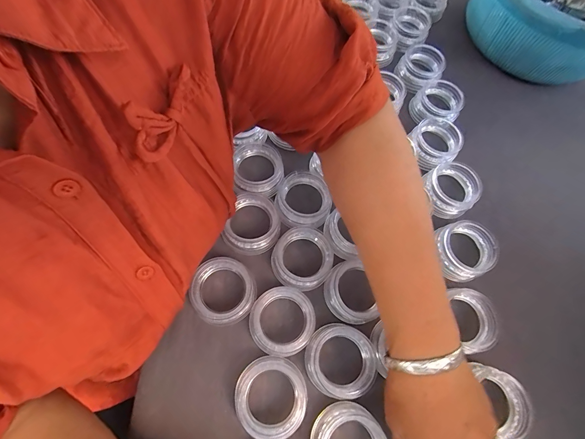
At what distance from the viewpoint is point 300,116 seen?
231mm

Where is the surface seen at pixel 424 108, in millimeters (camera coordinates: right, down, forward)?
(183, -153, 409)

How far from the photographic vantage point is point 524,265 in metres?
0.429

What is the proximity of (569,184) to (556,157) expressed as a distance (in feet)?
0.156

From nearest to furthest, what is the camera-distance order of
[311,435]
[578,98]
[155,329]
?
[155,329], [311,435], [578,98]

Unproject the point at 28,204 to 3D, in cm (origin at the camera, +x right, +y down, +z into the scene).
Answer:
(-14.5, -0.8, 16.3)

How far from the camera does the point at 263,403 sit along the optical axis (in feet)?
0.941

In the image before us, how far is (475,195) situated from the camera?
371 mm

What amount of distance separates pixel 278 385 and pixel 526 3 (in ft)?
1.738

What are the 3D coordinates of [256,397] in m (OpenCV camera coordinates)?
(-0.035, 0.174, 0.289)

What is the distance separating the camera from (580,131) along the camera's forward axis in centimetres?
44.8

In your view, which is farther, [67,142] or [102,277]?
[102,277]

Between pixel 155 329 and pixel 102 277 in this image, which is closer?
pixel 102 277

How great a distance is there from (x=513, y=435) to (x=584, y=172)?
0.411m

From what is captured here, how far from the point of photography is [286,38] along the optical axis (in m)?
0.196

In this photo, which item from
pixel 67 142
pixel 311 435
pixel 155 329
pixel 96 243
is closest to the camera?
pixel 67 142

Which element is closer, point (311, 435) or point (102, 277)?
point (102, 277)

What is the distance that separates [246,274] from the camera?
30.7 centimetres

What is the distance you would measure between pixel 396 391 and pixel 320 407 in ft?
0.321

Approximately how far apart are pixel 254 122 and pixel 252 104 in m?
0.020

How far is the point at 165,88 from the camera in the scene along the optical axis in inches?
7.38

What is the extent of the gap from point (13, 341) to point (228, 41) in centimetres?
22.6

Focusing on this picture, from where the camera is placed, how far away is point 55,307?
0.186m
